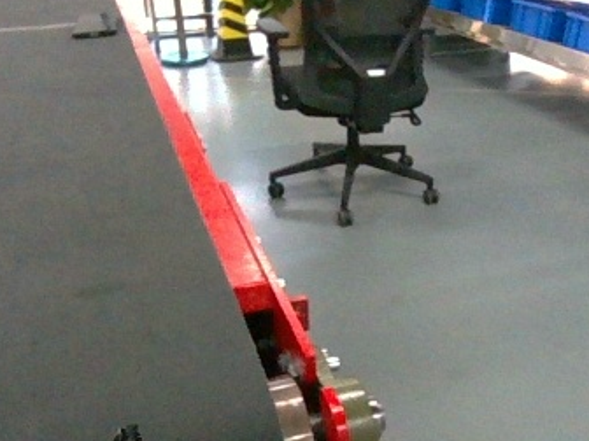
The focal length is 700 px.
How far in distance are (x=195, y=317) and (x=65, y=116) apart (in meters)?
0.57

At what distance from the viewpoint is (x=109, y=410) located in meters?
0.44

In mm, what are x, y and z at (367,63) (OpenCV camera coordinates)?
(243, -515, 2380)

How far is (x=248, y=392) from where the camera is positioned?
1.493 ft

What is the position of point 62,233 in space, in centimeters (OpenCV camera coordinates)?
(-21.4, 1.4, 67.6)

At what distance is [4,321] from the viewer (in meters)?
0.54

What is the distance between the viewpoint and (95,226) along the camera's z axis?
2.264 feet

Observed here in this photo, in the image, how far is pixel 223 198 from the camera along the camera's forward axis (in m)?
0.74

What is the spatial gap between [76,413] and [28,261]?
22.4 centimetres

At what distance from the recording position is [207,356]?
489 mm

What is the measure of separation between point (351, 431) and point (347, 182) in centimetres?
215.4

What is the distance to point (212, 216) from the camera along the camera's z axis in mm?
705

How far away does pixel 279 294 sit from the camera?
55.7 cm

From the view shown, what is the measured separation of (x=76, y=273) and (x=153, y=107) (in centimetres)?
47.8

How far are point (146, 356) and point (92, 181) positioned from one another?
0.35m

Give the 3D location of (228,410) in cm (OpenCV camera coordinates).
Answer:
(-4.2, 12.1, 44.2)

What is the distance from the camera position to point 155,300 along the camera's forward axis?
0.56 m
